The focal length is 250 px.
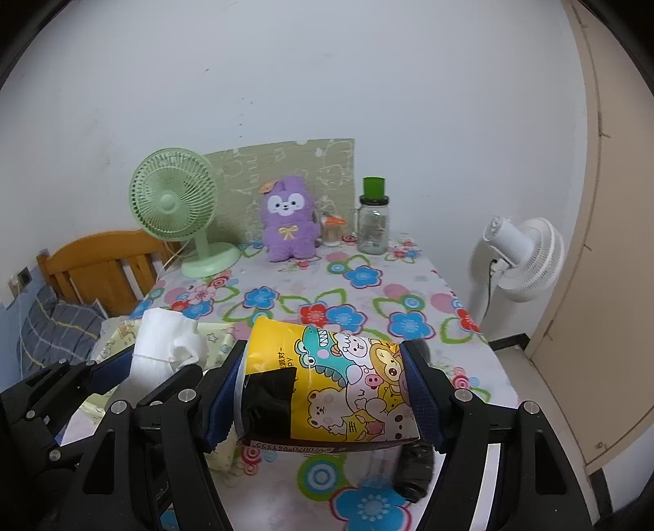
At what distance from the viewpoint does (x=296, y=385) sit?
0.276 ft

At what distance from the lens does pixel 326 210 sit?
0.708m

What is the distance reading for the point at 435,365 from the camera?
328 mm

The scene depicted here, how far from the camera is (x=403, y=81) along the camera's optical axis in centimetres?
50.5

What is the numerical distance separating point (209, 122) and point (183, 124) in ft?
0.268

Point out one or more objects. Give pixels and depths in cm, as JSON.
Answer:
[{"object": "yellow packet", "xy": [339, 384], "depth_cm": 9.0}, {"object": "bench", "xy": [413, 282], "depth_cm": 51.3}]

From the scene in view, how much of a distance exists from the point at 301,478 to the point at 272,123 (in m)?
0.732

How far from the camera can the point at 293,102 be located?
0.537 m

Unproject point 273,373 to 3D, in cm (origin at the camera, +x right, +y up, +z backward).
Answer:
(-1.8, -3.3, -8.4)

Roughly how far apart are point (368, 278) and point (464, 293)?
0.594 meters

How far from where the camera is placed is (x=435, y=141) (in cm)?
60.2

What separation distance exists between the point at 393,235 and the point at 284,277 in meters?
0.359

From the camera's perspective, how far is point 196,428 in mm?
61

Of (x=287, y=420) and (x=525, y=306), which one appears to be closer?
(x=287, y=420)

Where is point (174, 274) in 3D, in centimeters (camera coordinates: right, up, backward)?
(-41.5, 1.6, -60.6)

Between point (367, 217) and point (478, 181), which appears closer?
point (367, 217)

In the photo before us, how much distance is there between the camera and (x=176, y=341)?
125 mm

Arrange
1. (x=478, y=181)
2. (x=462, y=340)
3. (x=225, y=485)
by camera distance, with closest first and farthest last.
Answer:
(x=225, y=485) → (x=462, y=340) → (x=478, y=181)
